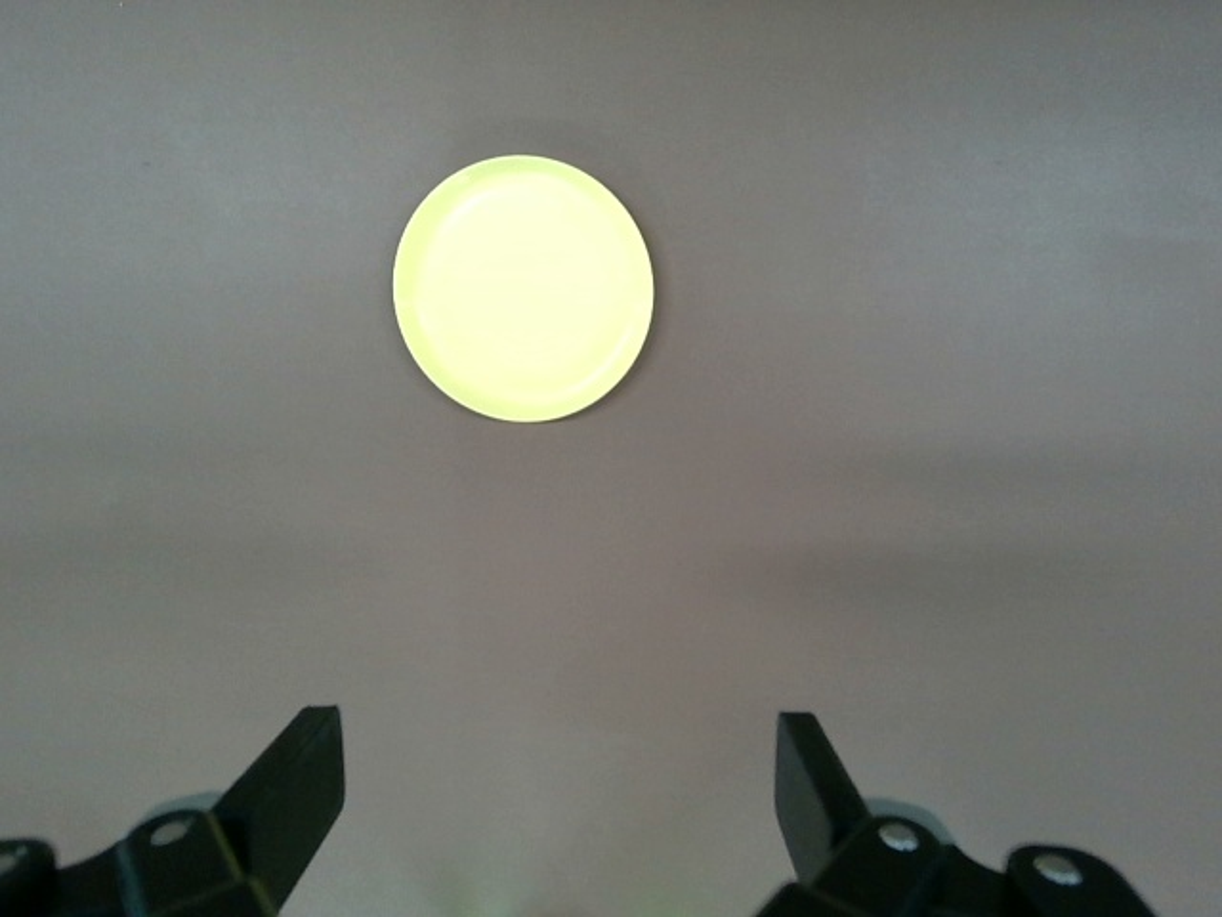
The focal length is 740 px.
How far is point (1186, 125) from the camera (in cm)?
51.2
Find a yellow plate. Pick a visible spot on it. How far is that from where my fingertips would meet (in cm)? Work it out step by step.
Where the fingertips would meet: pixel (567, 730), depth ~ 16.4 cm
Yellow plate: pixel (524, 277), depth ~ 53.7 cm
Ahead = object depth - fingertip depth = 53.7 - 16.4 = 37.3 cm
Right of the fingertips ~ -5.6 cm
Down from the fingertips ~ -19.3 cm
Total distance = sqrt(ahead**2 + right**2 + down**2) = sqrt(37.3**2 + (-5.6)**2 + (-19.3)**2) = 42.4 cm
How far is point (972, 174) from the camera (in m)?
0.52
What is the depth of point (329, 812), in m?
0.14
